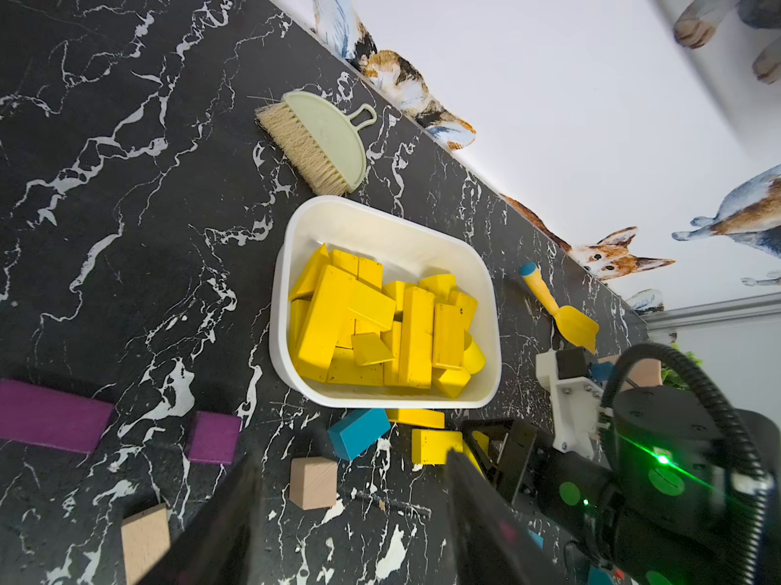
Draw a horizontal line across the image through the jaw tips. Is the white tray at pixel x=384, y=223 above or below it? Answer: above
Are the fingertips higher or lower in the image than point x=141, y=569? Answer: higher
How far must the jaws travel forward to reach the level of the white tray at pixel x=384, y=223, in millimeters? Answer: 246 mm
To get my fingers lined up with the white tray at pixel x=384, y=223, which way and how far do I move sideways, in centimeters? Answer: right 2.7 cm
